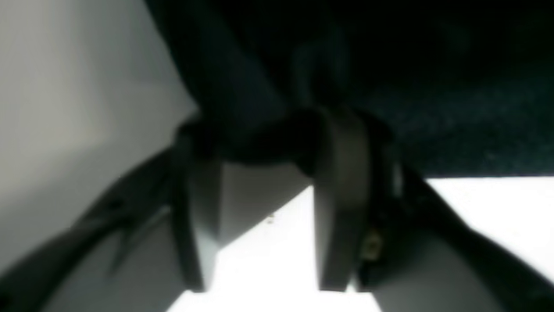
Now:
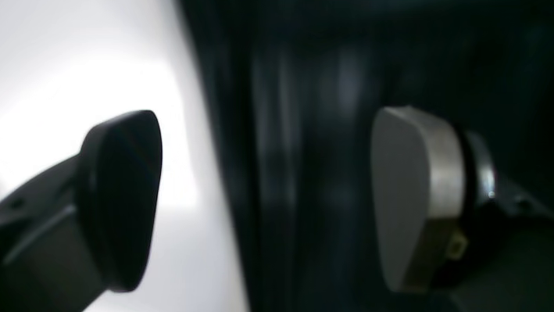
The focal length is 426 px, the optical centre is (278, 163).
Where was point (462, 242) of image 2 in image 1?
on the gripper
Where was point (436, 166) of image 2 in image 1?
moved
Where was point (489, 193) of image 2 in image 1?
on the gripper
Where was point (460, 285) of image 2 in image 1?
on the gripper
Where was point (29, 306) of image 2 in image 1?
on the gripper
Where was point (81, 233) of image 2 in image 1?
on the gripper
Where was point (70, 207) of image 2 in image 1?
on the gripper
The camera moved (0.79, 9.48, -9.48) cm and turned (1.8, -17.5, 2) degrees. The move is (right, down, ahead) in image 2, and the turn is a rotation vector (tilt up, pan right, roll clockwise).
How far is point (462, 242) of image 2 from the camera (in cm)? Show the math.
Same point in image 1: it moves with the camera, so can't triangulate
Depth by eye ≈ 7.8 cm
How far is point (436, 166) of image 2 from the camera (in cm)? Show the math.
Same point in image 1: it moved, so can't triangulate
Depth by eye ≈ 7.6 cm
